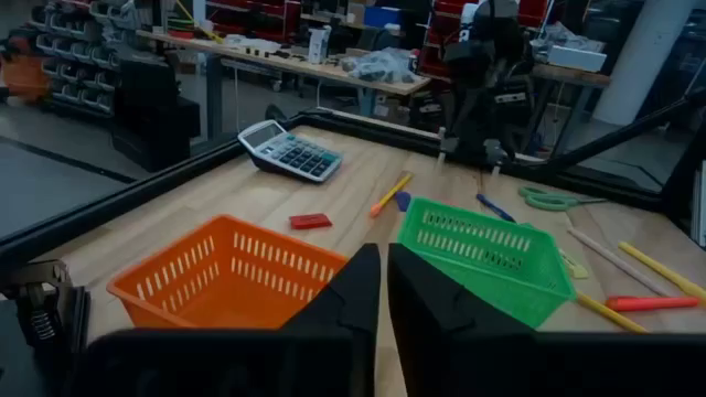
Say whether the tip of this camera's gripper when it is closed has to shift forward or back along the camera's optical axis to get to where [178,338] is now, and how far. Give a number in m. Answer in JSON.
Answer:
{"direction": "back", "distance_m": 0.075}

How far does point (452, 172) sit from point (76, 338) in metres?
0.574

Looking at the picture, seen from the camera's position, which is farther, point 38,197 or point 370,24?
point 370,24

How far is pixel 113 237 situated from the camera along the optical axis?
13.27 inches

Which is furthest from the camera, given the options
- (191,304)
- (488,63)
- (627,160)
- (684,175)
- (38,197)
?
(627,160)

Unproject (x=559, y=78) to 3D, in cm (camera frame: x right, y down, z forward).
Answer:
(118.1, -70.9, 204.3)

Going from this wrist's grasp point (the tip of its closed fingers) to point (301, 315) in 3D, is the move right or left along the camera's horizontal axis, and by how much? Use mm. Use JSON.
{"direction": "left", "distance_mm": 20}

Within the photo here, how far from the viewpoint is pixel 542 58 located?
2135 mm

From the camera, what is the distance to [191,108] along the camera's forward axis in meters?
2.189

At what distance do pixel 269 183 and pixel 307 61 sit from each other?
184.6 centimetres

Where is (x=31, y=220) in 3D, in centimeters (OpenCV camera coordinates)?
(-150.8, 8.6, 164.5)

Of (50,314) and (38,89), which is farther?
(38,89)

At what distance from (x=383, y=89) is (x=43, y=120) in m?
2.656

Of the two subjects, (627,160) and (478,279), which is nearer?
(478,279)

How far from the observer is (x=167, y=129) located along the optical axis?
2.131m

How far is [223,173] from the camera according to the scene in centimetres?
50.1

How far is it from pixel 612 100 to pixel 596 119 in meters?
0.273

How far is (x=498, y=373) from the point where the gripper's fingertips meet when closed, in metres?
0.067

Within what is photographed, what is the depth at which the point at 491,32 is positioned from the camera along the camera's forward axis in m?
0.532

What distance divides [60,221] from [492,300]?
1.310ft

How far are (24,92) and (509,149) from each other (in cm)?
368.6

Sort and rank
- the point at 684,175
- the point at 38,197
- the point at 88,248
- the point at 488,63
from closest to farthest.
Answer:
1. the point at 88,248
2. the point at 488,63
3. the point at 684,175
4. the point at 38,197

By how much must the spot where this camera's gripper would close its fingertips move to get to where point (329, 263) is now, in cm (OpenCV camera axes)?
(-3.0, 2.9, 17.1)

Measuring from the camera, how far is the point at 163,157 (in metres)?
2.204

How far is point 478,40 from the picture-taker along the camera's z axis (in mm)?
516

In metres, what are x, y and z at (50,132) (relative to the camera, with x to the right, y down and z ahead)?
(-2.183, -0.492, 2.528)

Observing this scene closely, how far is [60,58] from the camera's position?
2.659 m
